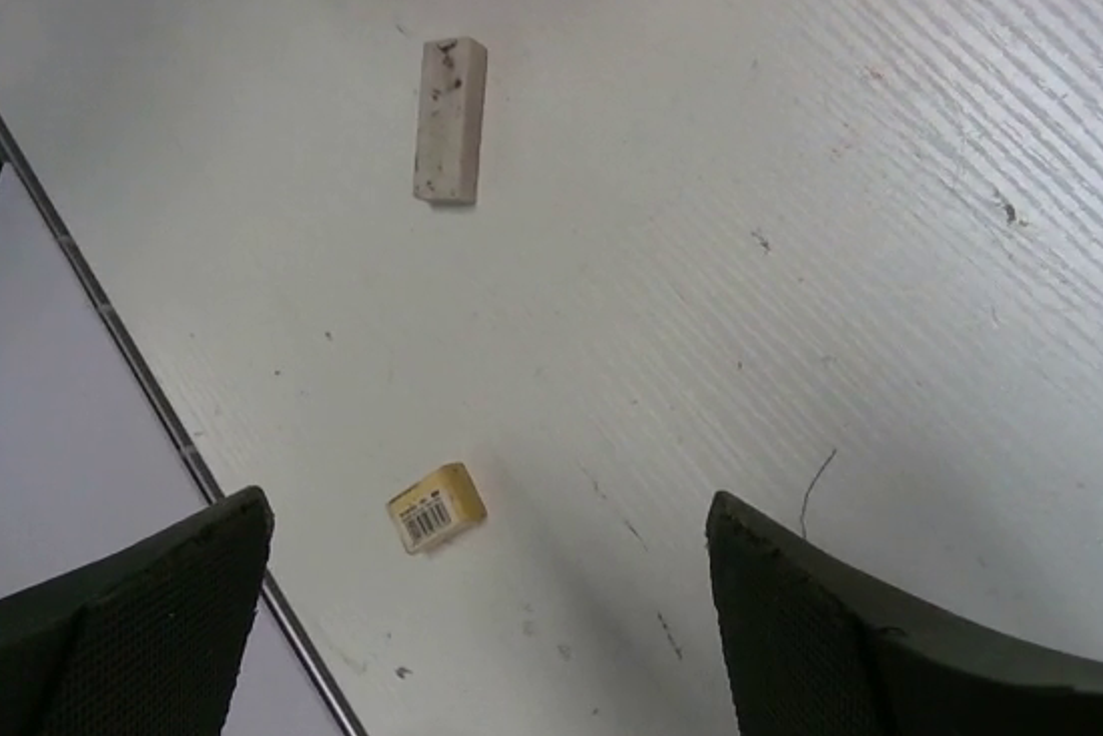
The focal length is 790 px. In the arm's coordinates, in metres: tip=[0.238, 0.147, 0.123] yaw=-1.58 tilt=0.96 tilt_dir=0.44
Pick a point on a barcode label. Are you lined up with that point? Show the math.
Barcode label: pixel (428, 518)
Spot straight below the gripper: (688, 459)
Offset right in the picture ≈ -0.094 m
Offset up in the picture ≈ -0.026 m
Picture right, in the arm's axes = (cos(yaw), sin(yaw)) = (cos(-1.58), sin(-1.58)) = (-0.009, -1.000)
Picture up, in the arm's axes = (-sin(yaw), cos(yaw)) = (1.000, -0.009)
Move = offset right × picture right + offset up × picture up = -0.094 × (-0.009, -1.000) + (-0.026) × (1.000, -0.009) = (-0.025, 0.094) m
Goal = tip + move = (0.238, 0.147) + (-0.025, 0.094) = (0.213, 0.241) m
Distance to move = √((-0.025)² + 0.094²) = 0.097 m
Lined up (within 0.02 m)? 0.097 ≥ 0.02, so no
